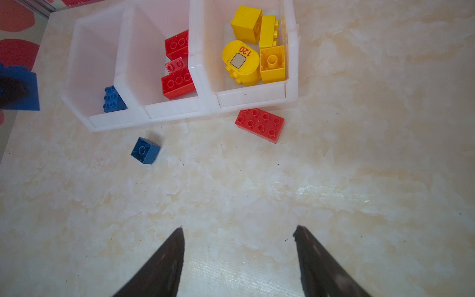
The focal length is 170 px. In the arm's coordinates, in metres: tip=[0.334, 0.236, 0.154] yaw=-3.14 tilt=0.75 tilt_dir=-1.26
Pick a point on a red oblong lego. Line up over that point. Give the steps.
Red oblong lego: pixel (259, 125)
Spot straight below the gripper: (266, 209)
Gap right in the picture: about -0.003 m
Gap up in the picture: about 0.105 m
Picture right, in the arm's axes = (cos(yaw), sin(yaw)) = (cos(-3.14), sin(-3.14)) = (-1.000, -0.002)
Picture up, in the arm's axes = (-sin(yaw), cos(yaw)) = (0.002, -1.000)
Move = gap right * picture right + gap up * picture up = -0.003 * (-1.000, -0.002) + 0.105 * (0.002, -1.000) = (0.003, -0.105) m
Goal = tip + move = (0.334, 0.236) + (0.003, -0.105) = (0.337, 0.131) m
Length of the move = sqrt(0.003^2 + (-0.105)^2) = 0.105 m
Lined up before the move (within 0.02 m)? 0.105 >= 0.02, so no
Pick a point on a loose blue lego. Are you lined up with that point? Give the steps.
Loose blue lego: pixel (145, 150)
Spot straight below the gripper: (266, 209)
Gap right in the picture: about -0.194 m
Gap up in the picture: about 0.081 m
Picture right, in the arm's axes = (cos(yaw), sin(yaw)) = (cos(-3.14), sin(-3.14)) = (-1.000, -0.002)
Picture up, in the arm's axes = (-sin(yaw), cos(yaw)) = (0.002, -1.000)
Move = gap right * picture right + gap up * picture up = -0.194 * (-1.000, -0.002) + 0.081 * (0.002, -1.000) = (0.194, -0.081) m
Goal = tip + move = (0.334, 0.236) + (0.194, -0.081) = (0.528, 0.155) m
Length of the move = sqrt(0.194^2 + (-0.081)^2) = 0.210 m
Lined up (within 0.02 m)? 0.210 >= 0.02, so no
